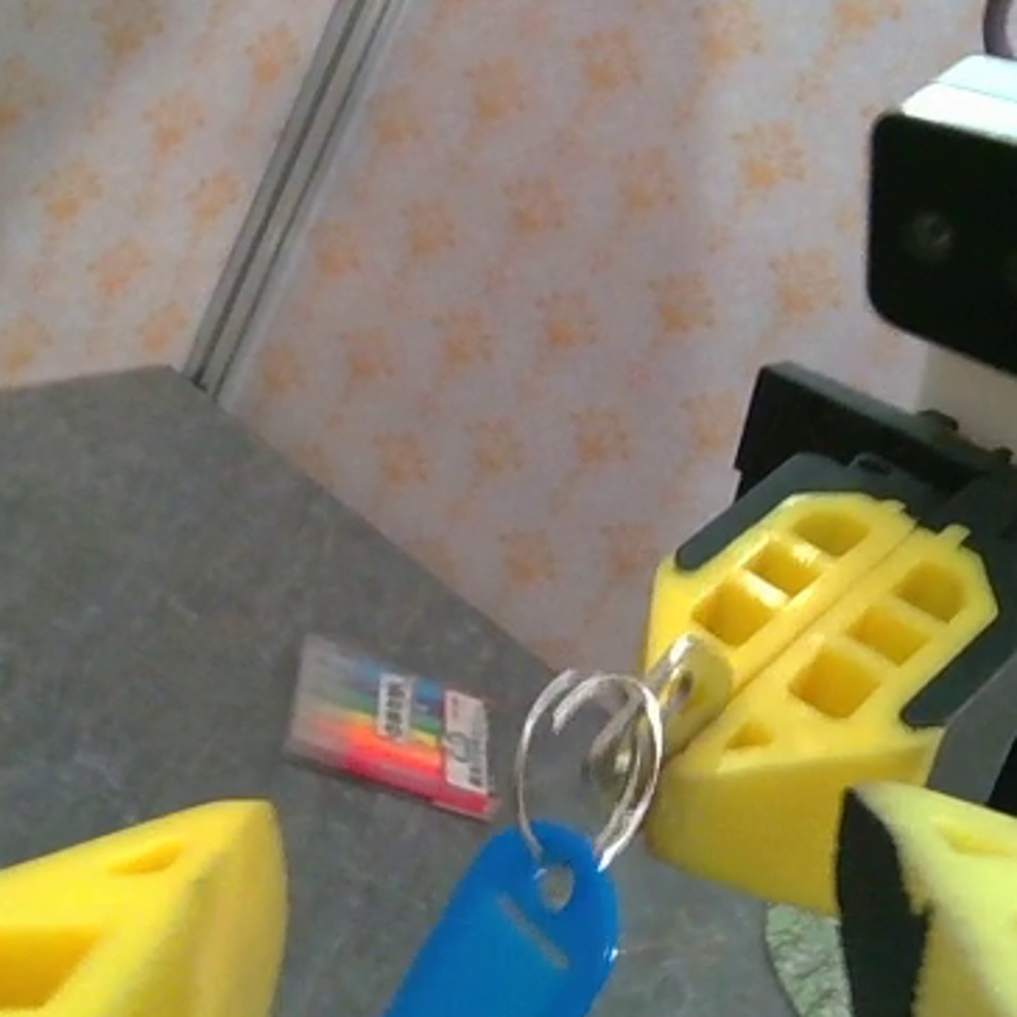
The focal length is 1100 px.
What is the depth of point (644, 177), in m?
0.823
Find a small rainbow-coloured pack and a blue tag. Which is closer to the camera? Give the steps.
Small rainbow-coloured pack: pixel (367, 719), depth ~ 67.1 cm
Blue tag: pixel (504, 979), depth ~ 12.5 cm
Depths: 12.5 < 67.1
Closer: blue tag
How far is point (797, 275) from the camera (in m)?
0.789
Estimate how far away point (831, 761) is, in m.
0.143
